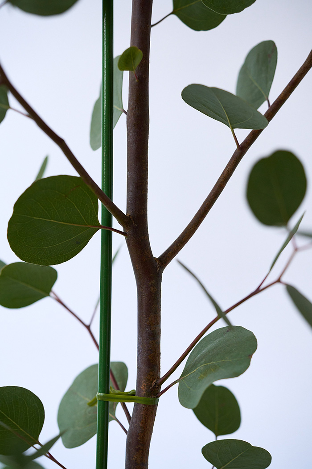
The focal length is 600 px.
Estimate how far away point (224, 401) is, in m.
0.46
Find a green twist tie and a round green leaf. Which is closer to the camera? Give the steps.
Green twist tie: pixel (123, 397), depth ≈ 37.9 cm
Round green leaf: pixel (98, 106), depth ≈ 51.4 cm
Compare the depths: 37.9 < 51.4
Closer: green twist tie
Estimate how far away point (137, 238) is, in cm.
38.4
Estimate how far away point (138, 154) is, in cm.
39.4
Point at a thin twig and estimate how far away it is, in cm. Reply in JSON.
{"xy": [96, 345], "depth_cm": 44.9}
